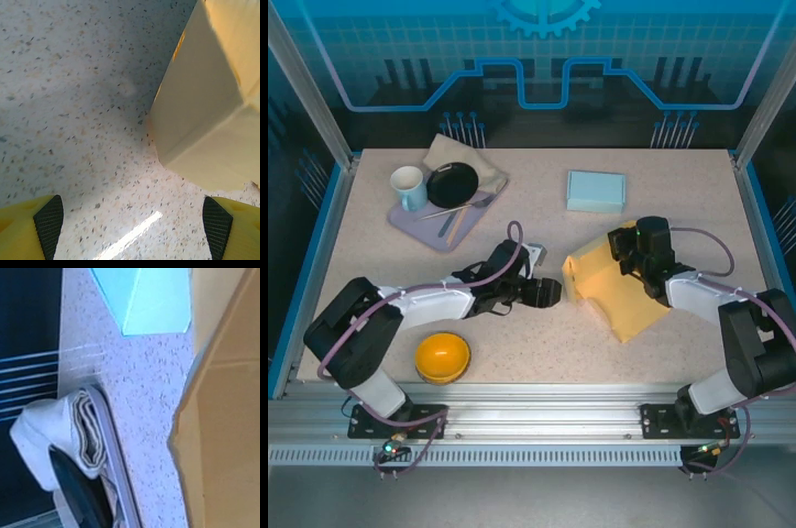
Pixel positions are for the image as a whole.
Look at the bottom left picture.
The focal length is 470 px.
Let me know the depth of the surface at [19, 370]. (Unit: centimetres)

Roughly 60.0 cm.

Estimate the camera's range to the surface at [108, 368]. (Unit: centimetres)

43.5 cm.

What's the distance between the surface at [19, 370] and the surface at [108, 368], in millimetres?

It's about 201 mm.

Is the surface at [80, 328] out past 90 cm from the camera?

No.

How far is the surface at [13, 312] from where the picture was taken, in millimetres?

Around 530 mm.

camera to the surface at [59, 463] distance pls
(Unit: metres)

That's 0.556 m.

